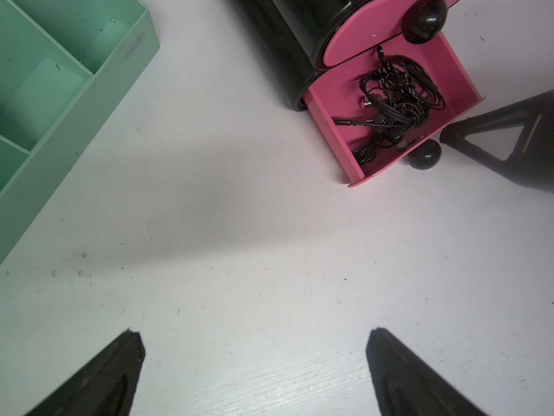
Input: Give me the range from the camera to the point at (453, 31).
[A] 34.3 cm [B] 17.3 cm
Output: [A]
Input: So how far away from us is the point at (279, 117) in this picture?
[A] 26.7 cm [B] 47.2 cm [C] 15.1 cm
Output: [A]
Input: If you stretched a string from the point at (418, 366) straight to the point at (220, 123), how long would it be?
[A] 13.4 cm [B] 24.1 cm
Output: [B]
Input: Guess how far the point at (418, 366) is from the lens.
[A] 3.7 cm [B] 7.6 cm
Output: [B]
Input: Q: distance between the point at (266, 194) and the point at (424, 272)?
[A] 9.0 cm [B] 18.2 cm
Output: [B]
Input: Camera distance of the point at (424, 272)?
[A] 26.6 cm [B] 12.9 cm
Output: [A]
